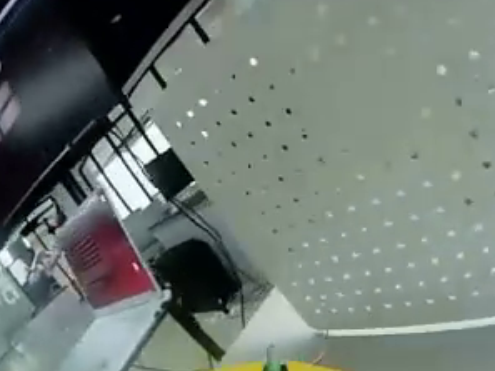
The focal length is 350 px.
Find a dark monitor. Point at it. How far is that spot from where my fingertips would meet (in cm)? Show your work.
Where the fingertips would meet: pixel (299, 342), depth ≈ 12.8 cm
Dark monitor: pixel (169, 172), depth ≈ 282.0 cm
Forward = object depth - fingertip depth = 282.0 - 12.8 = 269.2 cm
Right of the fingertips ≈ -84.2 cm
Down from the fingertips ≈ -27.0 cm
Distance = √(forward² + right² + down²) = √(269.2² + (-84.2)² + (-27.0)²) = 283.4 cm
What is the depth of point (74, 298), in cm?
403.1
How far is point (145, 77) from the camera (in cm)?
479.0
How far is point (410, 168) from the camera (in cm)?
26.3
